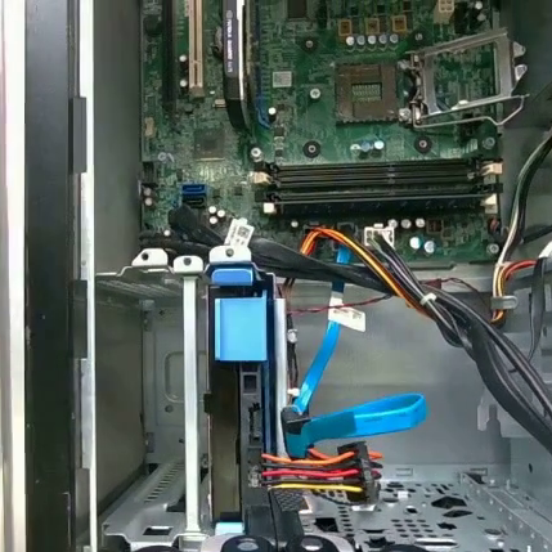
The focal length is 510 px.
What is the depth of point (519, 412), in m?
0.233
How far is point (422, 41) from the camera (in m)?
0.347
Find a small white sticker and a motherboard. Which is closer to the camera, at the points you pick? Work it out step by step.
Small white sticker: pixel (350, 318), depth ≈ 30.2 cm
Motherboard: pixel (282, 112), depth ≈ 35.5 cm
Comparison: 30.2 < 35.5
Closer to the camera: small white sticker
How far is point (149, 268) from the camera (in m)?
0.224
